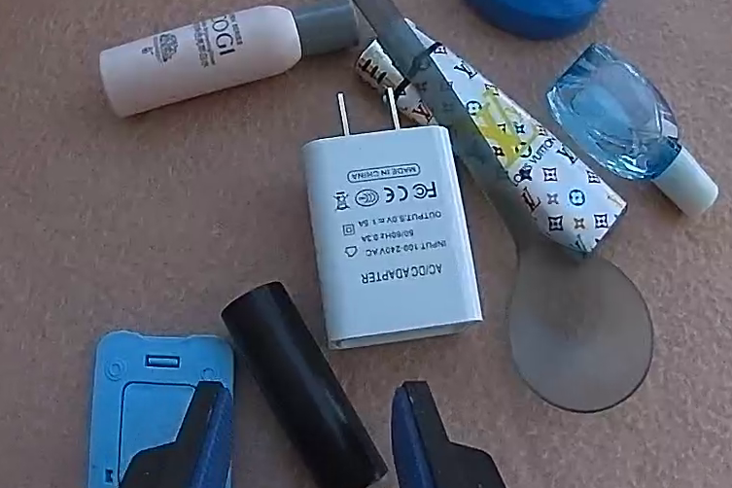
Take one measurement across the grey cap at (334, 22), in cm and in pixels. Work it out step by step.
True span ≈ 1.7 cm
Opposite edges: (298, 32), (358, 17)
Span in pixels = √((358 - 298)² + (32 - 17)²) = 62 px
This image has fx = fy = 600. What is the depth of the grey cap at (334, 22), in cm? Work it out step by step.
Distance = focal length × true span / span in pixels = 600 × 1.7 / 62 = 16.5 cm
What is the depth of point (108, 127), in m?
0.17
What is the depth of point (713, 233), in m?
0.15
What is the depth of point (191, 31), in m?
0.15
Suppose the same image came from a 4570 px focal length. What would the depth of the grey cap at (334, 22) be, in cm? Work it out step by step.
Distance = focal length × true span / span in pixels = 4570 × 1.7 / 62 = 125.3 cm
